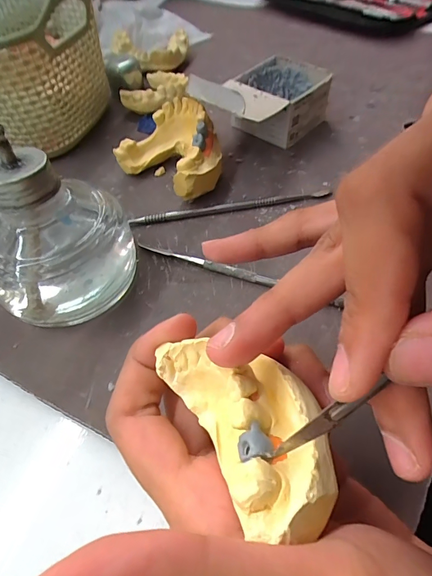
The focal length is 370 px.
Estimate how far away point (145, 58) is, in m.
0.343
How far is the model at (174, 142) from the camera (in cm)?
24.8
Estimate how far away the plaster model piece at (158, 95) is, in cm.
31.7
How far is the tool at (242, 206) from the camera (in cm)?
23.9
